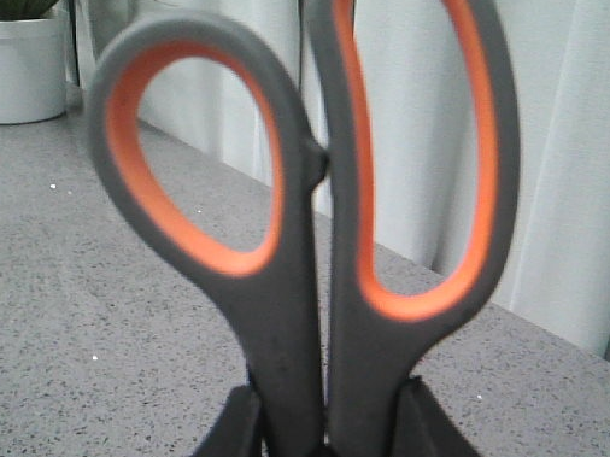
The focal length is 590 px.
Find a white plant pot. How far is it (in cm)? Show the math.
Position in the image: (3, 65)
Edges: (3, 22), (4, 124)
Apparent size = √((4 − 3)² + (124 − 22)²) = 102 px
True size ≈ 12.8 cm
Depth = focal length × true size ÷ apparent size = 590 × 12.8 ÷ 102 = 74.0 cm
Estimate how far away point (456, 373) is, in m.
0.381
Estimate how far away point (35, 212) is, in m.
0.551
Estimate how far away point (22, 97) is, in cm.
77.3
